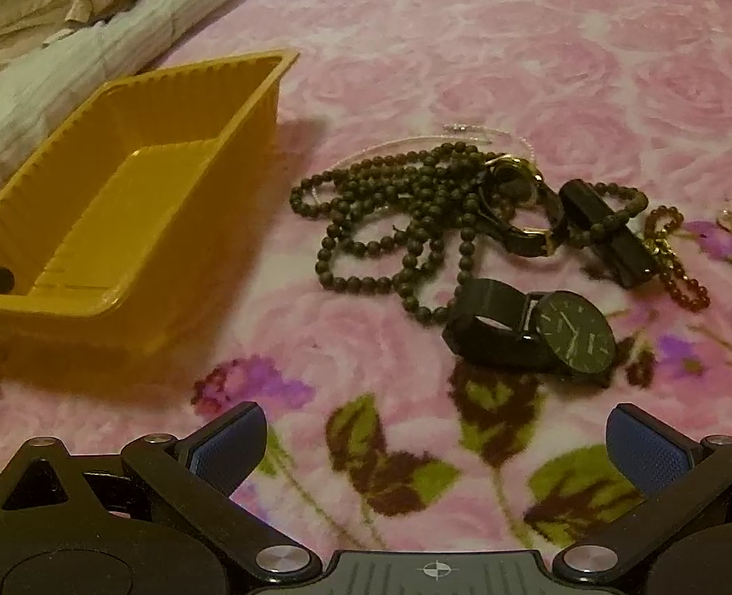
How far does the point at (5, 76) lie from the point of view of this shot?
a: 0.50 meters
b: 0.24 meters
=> a
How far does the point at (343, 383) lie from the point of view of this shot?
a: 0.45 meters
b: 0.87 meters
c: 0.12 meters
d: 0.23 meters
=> d
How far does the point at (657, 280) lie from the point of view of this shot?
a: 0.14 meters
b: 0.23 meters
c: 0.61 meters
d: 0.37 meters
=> b
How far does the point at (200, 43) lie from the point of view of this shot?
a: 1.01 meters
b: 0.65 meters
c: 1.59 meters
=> b
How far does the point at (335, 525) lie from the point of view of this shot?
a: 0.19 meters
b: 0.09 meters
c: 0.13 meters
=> a
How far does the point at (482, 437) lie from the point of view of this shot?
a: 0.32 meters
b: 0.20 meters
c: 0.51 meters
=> b
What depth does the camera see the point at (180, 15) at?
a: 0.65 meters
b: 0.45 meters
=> a
